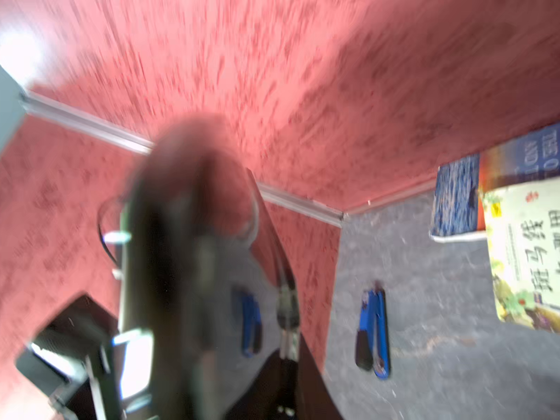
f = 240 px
<question>Where along the depth axis is the surface at <51, 171>, counting from the camera in cm? Roughly is fine.</question>
<answer>57</answer>
<question>Figure out whether the surface at <496, 110> or the surface at <479, 155> is nearer the camera.</question>
<answer>surface at <496, 110></answer>
<question>Does the surface at <6, 404> lie beyond 100 centimeters of the camera?</question>
<answer>no</answer>
